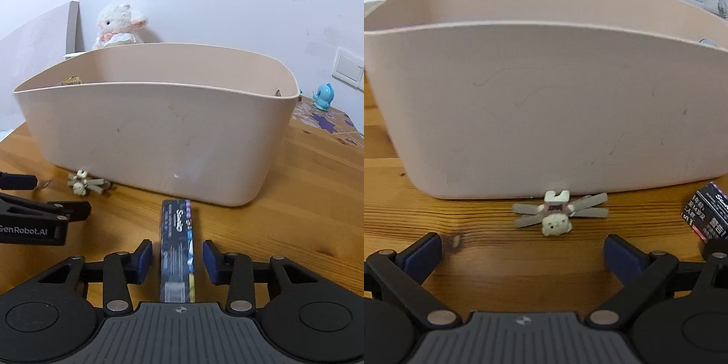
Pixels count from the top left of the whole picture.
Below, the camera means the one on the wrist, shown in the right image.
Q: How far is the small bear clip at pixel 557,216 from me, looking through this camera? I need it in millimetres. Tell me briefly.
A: About 164 mm from the camera.
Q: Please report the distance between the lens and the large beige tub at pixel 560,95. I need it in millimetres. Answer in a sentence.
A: The depth is 112 mm.
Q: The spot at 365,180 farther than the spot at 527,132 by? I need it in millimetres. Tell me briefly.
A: Roughly 55 mm farther from the camera.
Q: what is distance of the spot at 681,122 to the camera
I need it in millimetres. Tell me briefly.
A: Looks like 135 mm.
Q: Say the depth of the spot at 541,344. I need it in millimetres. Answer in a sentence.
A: The spot at 541,344 sits about 52 mm away.
